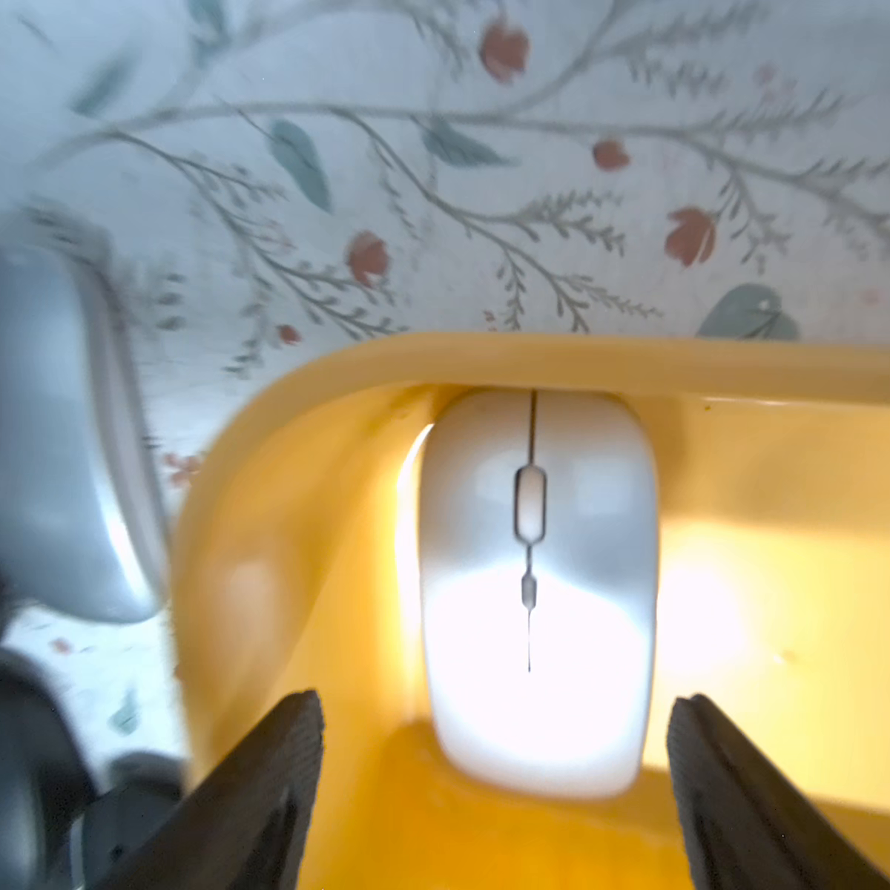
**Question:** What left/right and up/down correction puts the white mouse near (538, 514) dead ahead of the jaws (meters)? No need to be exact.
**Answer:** In the wrist camera view, aligning the jaws with the white mouse near (538, 514) takes a move of 0.01 metres to the right and 0.02 metres up.

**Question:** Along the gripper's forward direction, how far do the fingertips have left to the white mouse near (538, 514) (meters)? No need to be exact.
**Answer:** The fingertips would draw even with the white mouse near (538, 514) after a forward move of 0.03 metres.

